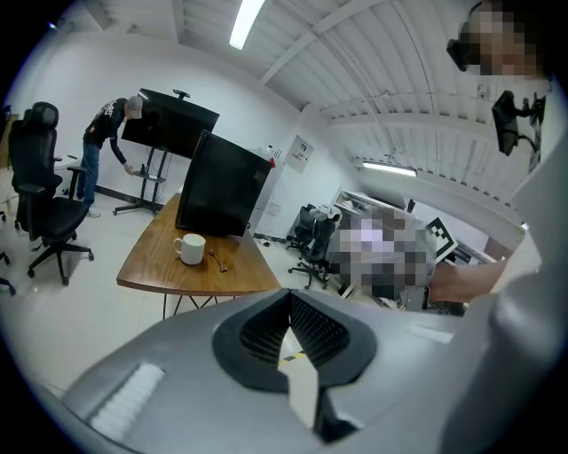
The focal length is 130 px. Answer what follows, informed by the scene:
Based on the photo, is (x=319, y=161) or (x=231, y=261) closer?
(x=231, y=261)

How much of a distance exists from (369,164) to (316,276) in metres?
2.674

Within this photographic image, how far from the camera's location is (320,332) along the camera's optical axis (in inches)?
2.76

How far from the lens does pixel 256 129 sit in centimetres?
194.3

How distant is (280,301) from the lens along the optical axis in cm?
9.3

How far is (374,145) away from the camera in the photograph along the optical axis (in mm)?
2439

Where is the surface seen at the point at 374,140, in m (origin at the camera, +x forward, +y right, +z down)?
(2.246, 1.847, -1.781)

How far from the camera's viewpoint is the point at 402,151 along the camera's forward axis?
6.506 ft

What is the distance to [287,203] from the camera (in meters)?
2.727

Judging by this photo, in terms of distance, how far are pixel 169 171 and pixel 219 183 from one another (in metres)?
1.855

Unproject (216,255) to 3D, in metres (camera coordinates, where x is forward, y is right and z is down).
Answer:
(0.554, -0.312, 0.137)

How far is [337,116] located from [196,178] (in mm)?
2966

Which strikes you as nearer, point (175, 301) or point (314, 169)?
point (175, 301)

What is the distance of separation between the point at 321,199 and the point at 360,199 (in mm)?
1249

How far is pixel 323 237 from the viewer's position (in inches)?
71.74

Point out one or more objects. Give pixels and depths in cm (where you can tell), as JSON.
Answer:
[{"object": "white mug", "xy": [190, 249], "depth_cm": 40.3}, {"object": "wooden table", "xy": [150, 266]}]

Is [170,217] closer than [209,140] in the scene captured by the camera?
No

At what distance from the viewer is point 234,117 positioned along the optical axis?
1.705 m
